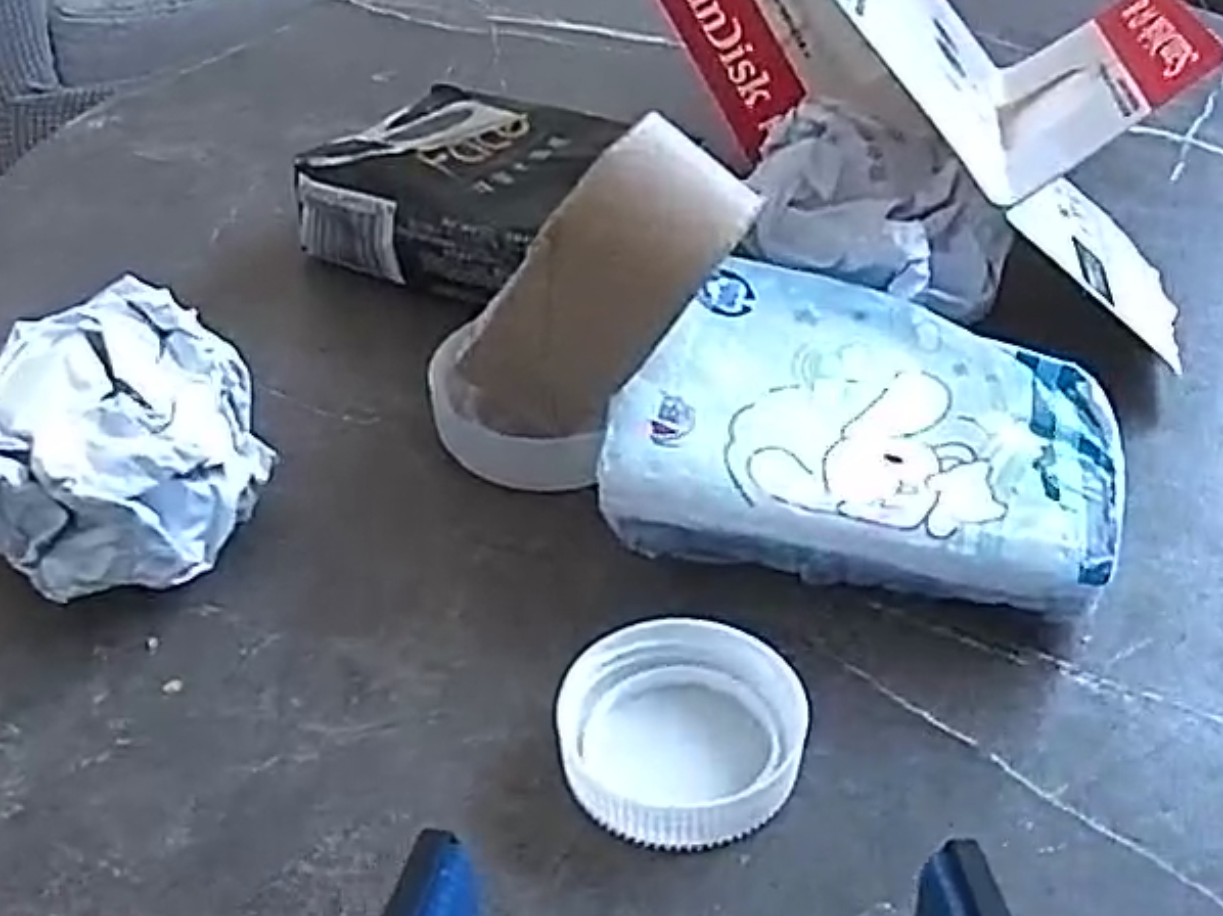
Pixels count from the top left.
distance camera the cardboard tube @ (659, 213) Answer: 168 millimetres, roughly.
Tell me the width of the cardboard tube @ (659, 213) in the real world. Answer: 22 millimetres wide.
